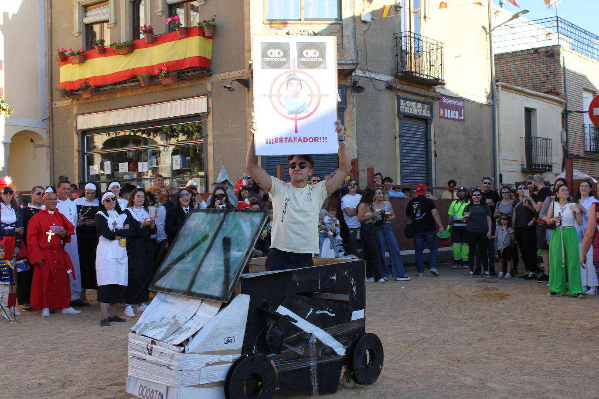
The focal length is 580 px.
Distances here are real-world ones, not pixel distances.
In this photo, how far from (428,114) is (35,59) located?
42.8ft

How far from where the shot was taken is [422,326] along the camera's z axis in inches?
283

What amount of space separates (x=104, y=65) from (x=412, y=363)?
49.1ft

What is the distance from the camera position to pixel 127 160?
1809cm

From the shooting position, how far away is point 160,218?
9.09 meters

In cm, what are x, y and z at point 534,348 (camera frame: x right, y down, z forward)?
(242, 153, 598)

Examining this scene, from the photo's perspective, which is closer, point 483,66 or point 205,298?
point 205,298

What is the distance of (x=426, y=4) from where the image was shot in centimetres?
1786

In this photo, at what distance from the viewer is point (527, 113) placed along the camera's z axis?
73.9 ft

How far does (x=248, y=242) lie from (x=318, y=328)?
0.88 meters

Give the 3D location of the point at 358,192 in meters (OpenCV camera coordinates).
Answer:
(1.22, -0.14, 12.12)

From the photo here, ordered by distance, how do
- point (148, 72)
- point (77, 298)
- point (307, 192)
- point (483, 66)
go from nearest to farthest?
point (307, 192), point (77, 298), point (148, 72), point (483, 66)

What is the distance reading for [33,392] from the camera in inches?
187

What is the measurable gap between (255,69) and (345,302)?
305 centimetres

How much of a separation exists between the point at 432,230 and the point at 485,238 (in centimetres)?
102

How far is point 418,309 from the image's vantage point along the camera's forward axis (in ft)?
27.4

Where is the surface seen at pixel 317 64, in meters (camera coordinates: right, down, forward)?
(0.22, -1.61, 6.94)

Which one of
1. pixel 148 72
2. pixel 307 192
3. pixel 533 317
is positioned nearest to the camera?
pixel 307 192

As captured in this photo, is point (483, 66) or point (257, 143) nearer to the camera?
point (257, 143)

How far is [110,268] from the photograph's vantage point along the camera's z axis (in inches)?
292

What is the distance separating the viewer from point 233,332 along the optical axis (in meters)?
3.99

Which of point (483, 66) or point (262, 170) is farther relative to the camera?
point (483, 66)

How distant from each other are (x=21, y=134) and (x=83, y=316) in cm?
1407
